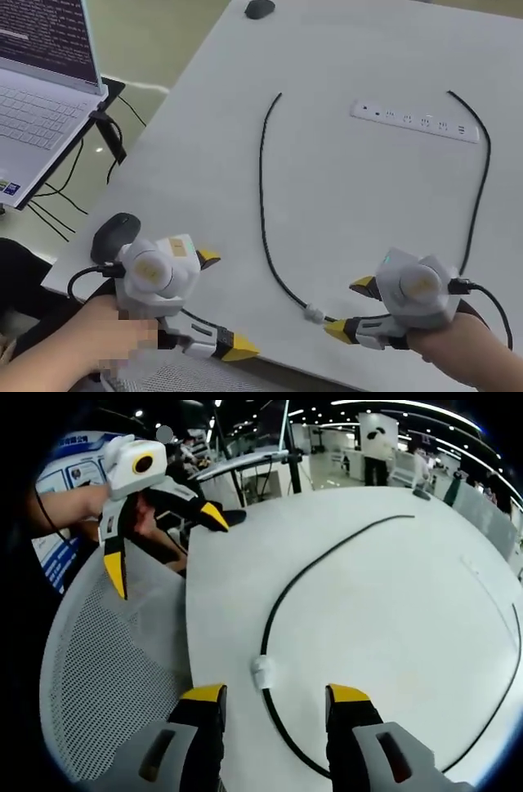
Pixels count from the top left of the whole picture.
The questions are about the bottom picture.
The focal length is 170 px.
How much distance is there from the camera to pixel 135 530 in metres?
0.175

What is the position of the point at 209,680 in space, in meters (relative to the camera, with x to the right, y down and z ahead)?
(-0.066, 0.085, 0.171)

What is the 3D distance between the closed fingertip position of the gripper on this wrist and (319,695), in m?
0.054

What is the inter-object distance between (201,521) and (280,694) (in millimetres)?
227

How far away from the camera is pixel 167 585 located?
267mm

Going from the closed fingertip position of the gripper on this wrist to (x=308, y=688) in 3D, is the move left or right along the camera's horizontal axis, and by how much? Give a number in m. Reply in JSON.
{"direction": "right", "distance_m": 0.035}

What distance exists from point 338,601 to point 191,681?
0.217 m

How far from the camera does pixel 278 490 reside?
1.713 m

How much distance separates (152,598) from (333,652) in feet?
0.868

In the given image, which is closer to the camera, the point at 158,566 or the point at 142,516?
the point at 142,516

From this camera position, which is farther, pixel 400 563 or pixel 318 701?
pixel 400 563

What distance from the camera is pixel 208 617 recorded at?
225 mm

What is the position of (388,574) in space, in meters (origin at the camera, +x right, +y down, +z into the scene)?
(0.181, -0.044, 0.216)

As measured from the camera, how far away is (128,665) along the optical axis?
0.485ft

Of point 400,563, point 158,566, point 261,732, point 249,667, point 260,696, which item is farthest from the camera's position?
point 158,566

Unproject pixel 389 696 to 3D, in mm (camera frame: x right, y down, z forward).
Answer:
(120, 93, 123)

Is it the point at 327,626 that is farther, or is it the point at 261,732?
the point at 327,626

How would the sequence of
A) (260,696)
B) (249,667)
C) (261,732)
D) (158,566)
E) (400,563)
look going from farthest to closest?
1. (158,566)
2. (400,563)
3. (249,667)
4. (260,696)
5. (261,732)

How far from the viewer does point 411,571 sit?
0.692 feet

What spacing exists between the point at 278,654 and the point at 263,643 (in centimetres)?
2.0

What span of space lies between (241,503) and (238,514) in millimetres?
1216

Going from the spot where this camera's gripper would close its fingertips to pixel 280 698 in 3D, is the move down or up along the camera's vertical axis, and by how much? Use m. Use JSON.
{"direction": "down", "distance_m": 0.030}

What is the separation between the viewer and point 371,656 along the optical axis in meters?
0.154

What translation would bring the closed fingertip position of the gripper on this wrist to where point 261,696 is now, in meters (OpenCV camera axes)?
(-0.011, 0.030, 0.027)

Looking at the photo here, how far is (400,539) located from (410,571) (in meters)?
0.103

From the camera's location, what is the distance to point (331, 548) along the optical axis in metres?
0.263

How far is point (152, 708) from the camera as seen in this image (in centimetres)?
14.0
